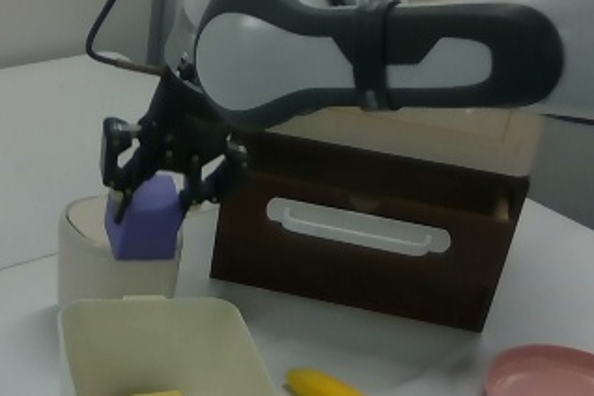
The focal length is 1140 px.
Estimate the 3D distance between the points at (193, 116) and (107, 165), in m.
0.099
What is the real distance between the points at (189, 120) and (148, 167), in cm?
7.3
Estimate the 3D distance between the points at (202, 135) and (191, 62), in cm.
7.1
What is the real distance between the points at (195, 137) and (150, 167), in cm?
6.2
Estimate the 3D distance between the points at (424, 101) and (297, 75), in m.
0.087
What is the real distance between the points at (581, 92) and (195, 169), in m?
0.404
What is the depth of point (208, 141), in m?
0.967
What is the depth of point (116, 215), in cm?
105.8
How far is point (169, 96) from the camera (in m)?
0.950
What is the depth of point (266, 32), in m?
0.750
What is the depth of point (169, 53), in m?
0.932
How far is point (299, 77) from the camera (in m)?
0.748
